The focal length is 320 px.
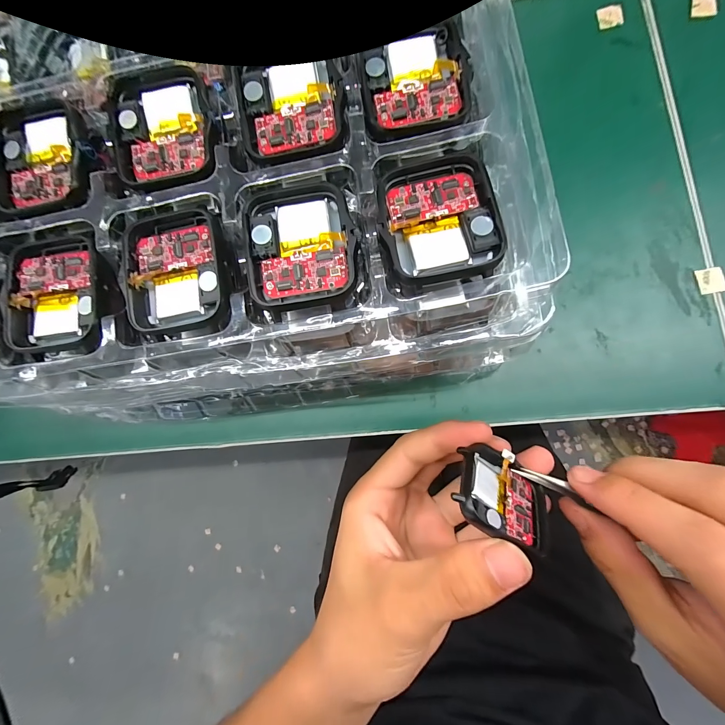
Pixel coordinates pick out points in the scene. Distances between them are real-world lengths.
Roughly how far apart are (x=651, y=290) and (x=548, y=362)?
0.246ft

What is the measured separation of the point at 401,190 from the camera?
0.11m

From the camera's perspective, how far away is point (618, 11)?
0.705 ft

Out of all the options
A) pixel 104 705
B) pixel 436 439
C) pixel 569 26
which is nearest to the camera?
pixel 436 439

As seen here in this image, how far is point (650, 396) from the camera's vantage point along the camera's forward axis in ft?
0.61

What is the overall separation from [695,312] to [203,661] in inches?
46.95

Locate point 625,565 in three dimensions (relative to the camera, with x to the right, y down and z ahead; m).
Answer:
(0.113, 0.087, 0.136)

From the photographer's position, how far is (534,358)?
0.637 ft

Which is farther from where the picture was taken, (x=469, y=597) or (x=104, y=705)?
(x=104, y=705)

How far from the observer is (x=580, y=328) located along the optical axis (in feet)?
0.64

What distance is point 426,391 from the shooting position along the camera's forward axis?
0.654 ft

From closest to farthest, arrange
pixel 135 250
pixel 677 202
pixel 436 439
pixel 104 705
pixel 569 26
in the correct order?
pixel 135 250, pixel 436 439, pixel 677 202, pixel 569 26, pixel 104 705

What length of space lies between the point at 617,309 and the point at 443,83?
0.539 feet

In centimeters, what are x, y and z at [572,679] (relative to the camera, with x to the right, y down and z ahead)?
(16.7, 25.2, 25.1)

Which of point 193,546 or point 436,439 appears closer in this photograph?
point 436,439

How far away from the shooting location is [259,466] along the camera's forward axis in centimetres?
90.7

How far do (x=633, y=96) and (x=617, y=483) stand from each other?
0.25 metres

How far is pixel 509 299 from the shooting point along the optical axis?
120mm

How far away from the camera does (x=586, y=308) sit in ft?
0.64

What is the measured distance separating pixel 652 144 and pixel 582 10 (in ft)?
0.37

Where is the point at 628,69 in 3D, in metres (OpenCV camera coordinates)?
(0.178, -0.196, 0.211)

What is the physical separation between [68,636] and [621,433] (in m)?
1.55

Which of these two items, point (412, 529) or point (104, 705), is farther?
point (104, 705)
